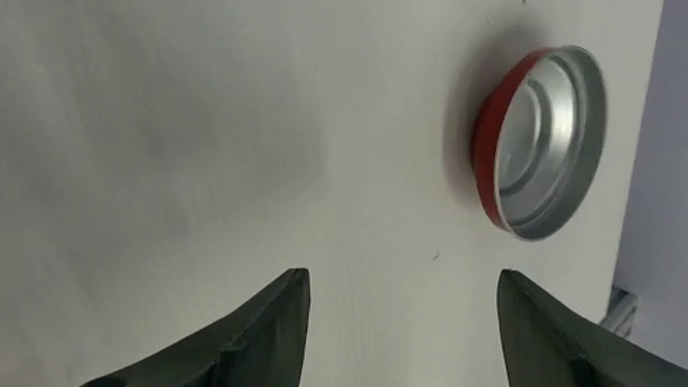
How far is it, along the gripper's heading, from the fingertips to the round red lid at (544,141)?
About 13.2 centimeters.
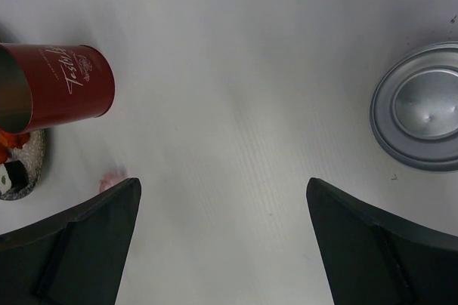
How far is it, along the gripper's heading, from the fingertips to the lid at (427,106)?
About 8.2 centimeters.
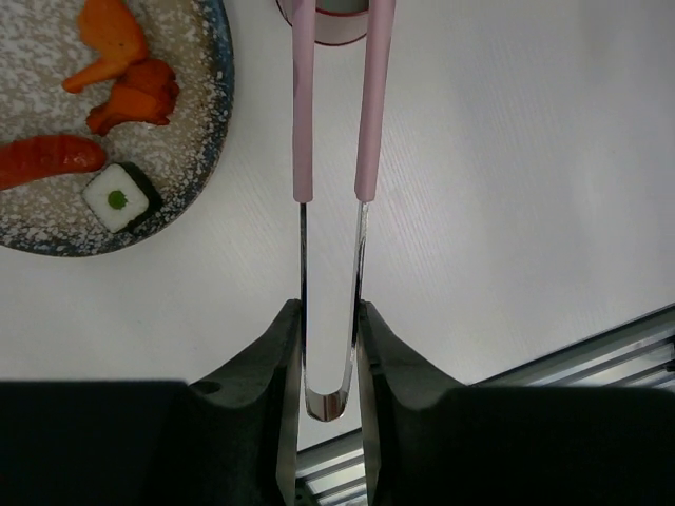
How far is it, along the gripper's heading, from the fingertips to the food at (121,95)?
About 17.6 centimeters.
